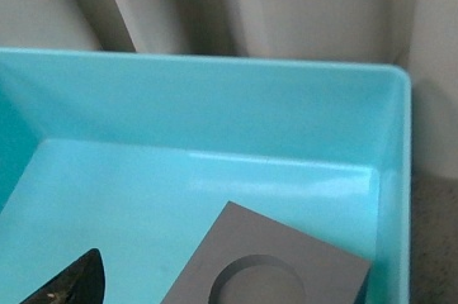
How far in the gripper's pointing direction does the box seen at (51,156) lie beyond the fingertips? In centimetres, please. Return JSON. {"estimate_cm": 30.5}
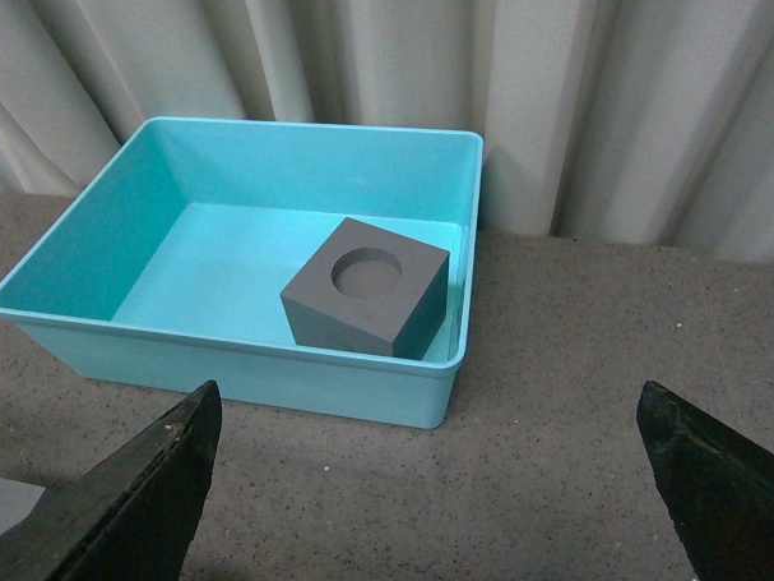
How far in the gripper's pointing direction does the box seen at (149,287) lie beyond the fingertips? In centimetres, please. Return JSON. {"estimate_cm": 32.9}
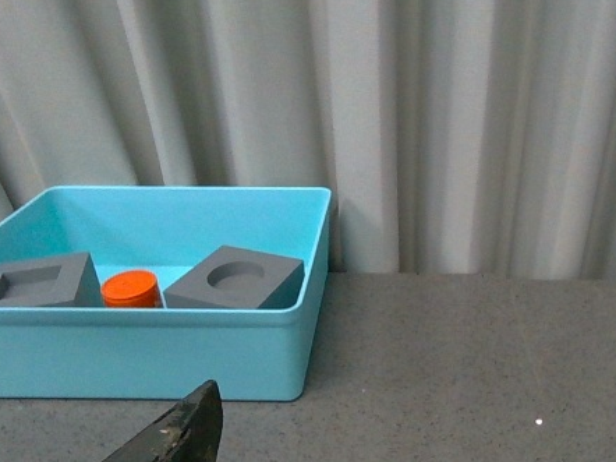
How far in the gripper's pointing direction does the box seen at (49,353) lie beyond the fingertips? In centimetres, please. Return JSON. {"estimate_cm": 27.0}
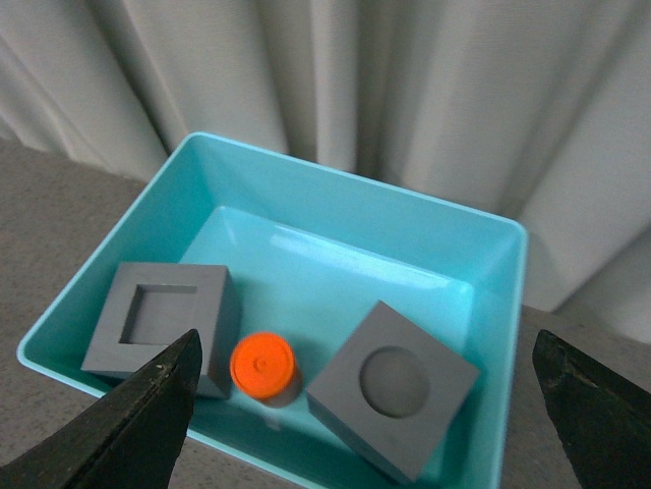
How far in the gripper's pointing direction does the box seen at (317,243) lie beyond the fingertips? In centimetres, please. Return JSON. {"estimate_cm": 30.6}
